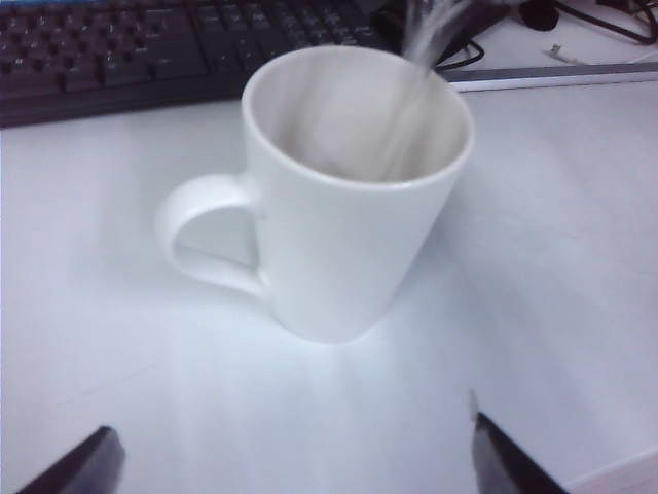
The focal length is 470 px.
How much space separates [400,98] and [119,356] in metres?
0.18

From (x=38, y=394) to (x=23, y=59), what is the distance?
24.1 cm

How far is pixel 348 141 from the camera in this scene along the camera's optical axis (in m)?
0.23

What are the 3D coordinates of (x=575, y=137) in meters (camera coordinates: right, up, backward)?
(0.195, 0.091, -0.385)

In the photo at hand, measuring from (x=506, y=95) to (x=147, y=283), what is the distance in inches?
13.17

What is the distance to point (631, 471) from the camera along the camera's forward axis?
223 millimetres

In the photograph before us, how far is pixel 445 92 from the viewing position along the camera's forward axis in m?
0.18

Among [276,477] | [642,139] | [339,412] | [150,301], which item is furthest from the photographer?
[642,139]

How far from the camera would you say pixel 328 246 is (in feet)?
0.57

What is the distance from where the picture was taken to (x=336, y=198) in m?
0.15

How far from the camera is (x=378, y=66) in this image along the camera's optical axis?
196mm

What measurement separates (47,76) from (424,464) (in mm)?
333

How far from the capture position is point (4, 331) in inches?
8.92

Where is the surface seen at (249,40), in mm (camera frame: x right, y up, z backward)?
(-70, 163, -369)

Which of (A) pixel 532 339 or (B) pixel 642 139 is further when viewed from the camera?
(B) pixel 642 139

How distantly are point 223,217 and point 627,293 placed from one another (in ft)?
0.83

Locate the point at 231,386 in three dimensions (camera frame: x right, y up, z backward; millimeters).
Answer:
(-51, -66, -224)

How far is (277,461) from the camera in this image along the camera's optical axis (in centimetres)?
20.7

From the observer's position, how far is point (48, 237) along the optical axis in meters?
0.26

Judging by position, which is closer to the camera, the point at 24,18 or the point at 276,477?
the point at 276,477

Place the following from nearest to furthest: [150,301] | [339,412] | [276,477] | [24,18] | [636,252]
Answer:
1. [276,477]
2. [339,412]
3. [150,301]
4. [636,252]
5. [24,18]

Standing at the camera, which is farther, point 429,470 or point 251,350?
point 251,350

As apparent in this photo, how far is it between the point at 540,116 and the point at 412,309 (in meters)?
0.24
